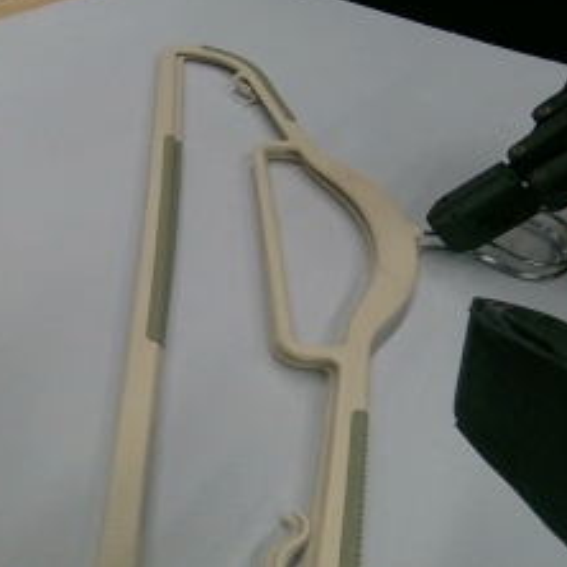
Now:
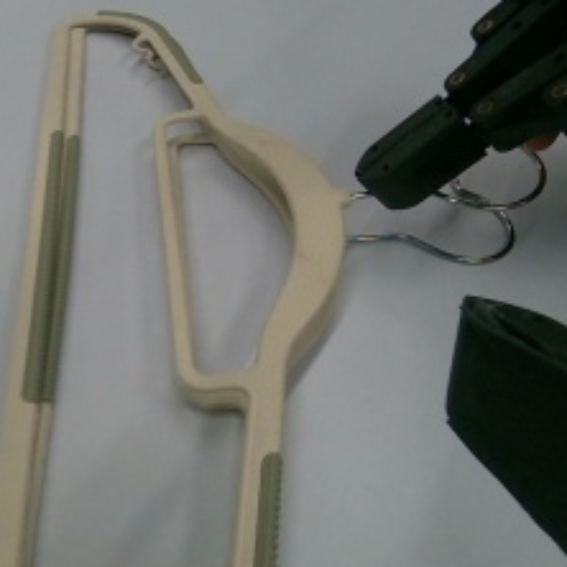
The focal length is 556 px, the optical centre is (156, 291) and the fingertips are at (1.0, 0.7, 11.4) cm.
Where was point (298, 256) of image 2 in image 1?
[379, 269]
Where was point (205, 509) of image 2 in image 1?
[300, 446]
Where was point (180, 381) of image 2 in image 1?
[278, 346]
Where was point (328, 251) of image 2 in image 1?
[404, 269]
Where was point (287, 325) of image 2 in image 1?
[371, 317]
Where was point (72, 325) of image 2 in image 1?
[183, 290]
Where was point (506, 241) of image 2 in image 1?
[563, 264]
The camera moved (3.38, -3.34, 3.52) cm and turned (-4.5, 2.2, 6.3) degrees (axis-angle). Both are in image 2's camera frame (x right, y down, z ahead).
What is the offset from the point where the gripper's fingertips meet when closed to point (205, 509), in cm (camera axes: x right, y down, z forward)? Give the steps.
Match in image 1: (300, 446)
Lens distortion: small
Corrected for the turn = (300, 446) rotated by (4.5, -2.2, -6.3) degrees = (288, 384)
Parallax in y = 384 − 509 = -125 px
Pixels from centre = 384 − 291 = 93 px
Depth = (focal length × move down − pixels from centre × move ahead) ÷ parallax = (556 × (-3.34) − 93 × 3.52) ÷ (-125) = (-1857.04 − 327.36) ÷ (-125) = -2184.4 ÷ (-125) = 17.5 cm
Right of the camera = (x − centre x) × depth ÷ focal length = (205 − 156) × 17.5 ÷ 556 = 1.5 cm
Down from the camera = (y − centre y) × depth ÷ focal length = (509 − 291) × 17.5 ÷ 556 = 6.9 cm
Offset = (right, down, depth) − fingertips = (1.5, 6.9, 17.5) − (1.0, 0.7, 11.4) = (0.5, 6.2, 6.1) cm
Is that point where the fingertips would close? no
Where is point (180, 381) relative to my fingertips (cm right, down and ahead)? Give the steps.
Match in image 1: (278, 346)
Lens distortion: small
Corrected for the turn = (278, 346) rotated by (4.5, -2.2, -6.3) degrees = (258, 290)
Parallax in y = 290 − 381 = -91 px
Pixels from centre = 290 − 291 = -1 px
Depth = (focal length × move down − pixels from centre × move ahead) ÷ parallax = (556 × (-3.34) − (-1) × 3.52) ÷ (-91) = (-1857.04 − (-3.52)) ÷ (-91) = -1853.52 ÷ (-91) = 20.4 cm
Right of the camera = (x − centre x) × depth ÷ focal length = (180 − 156) × 20.4 ÷ 556 = 0.9 cm
Down from the camera = (y − centre y) × depth ÷ focal length = (381 − 291) × 20.4 ÷ 556 = 3.3 cm
Offset = (right, down, depth) − fingertips = (0.9, 3.3, 20.4) − (1.0, 0.7, 11.4) = (-0.1, 2.6, 9.0) cm
Is that point where the fingertips would close? no
